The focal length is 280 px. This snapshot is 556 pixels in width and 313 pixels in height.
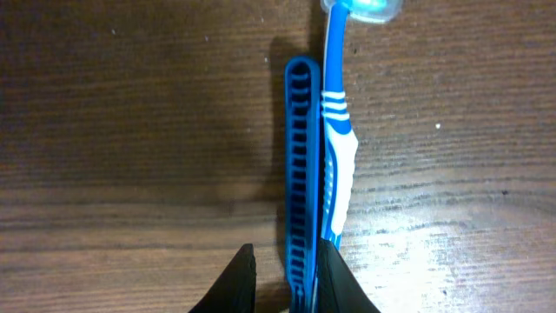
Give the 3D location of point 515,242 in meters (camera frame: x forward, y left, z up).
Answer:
(0.119, -0.103, -0.037)

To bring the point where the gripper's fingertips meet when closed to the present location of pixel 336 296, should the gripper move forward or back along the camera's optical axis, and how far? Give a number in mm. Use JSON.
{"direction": "back", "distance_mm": 32}

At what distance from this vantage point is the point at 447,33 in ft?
0.326

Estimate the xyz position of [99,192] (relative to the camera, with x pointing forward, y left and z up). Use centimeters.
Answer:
(11.1, 7.0, -1.5)

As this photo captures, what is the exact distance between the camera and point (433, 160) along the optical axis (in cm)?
11.0

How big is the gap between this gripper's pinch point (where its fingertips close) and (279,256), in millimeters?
25

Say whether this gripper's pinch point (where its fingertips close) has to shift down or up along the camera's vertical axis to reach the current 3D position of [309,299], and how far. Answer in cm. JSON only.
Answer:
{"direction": "down", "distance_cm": 2.3}

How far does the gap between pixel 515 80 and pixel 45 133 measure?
177 millimetres

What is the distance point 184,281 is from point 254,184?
0.176ft

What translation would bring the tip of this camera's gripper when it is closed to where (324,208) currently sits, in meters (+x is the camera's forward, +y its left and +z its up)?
(0.009, -0.018, 0.016)

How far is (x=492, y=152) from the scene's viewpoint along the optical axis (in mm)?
110

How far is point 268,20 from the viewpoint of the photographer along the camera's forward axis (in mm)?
98

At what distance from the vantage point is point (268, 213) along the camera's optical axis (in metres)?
0.114

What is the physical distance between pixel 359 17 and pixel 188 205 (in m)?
0.093

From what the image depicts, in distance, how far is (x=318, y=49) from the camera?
0.327ft

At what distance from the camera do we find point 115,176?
0.359ft

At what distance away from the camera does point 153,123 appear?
105 millimetres

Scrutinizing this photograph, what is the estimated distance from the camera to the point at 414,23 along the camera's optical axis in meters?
0.099

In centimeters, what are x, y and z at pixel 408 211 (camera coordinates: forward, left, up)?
(11.5, -5.5, -2.3)

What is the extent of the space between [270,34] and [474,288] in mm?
139

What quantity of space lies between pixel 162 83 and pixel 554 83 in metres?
0.145

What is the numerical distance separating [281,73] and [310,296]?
0.088 metres
